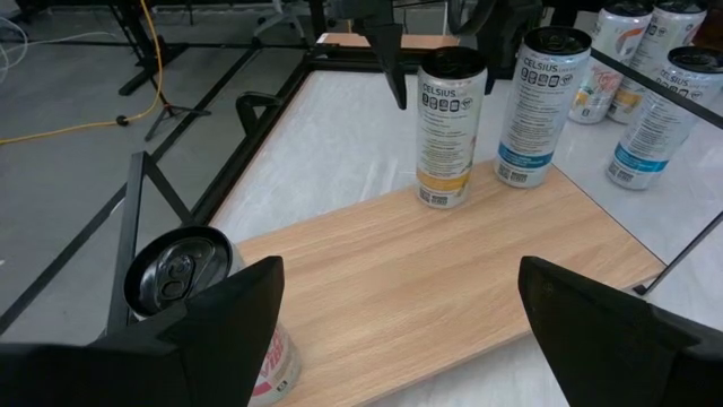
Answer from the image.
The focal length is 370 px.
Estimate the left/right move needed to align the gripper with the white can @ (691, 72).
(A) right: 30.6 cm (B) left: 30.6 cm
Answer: (A)
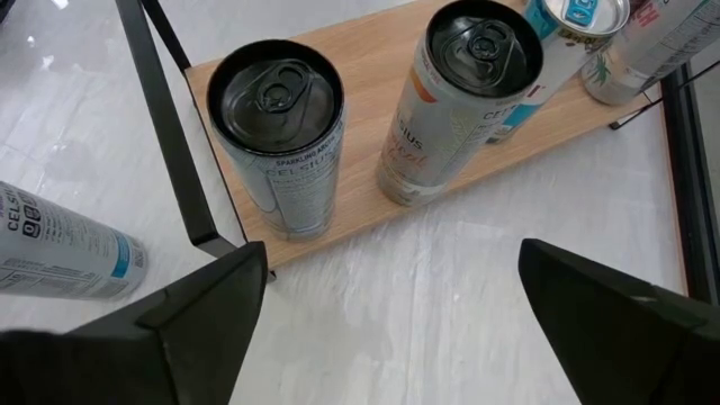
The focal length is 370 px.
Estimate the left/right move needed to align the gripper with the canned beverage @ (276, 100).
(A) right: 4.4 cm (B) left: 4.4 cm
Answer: (B)
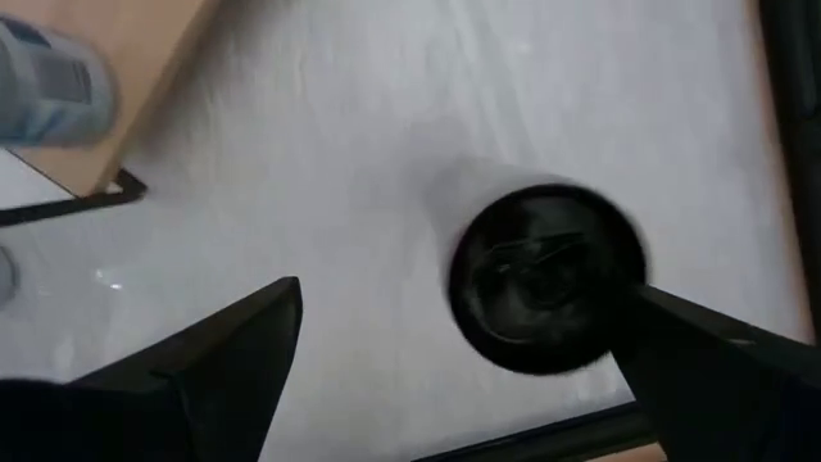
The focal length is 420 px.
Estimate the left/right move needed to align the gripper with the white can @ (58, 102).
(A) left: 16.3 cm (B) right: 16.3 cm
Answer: (A)
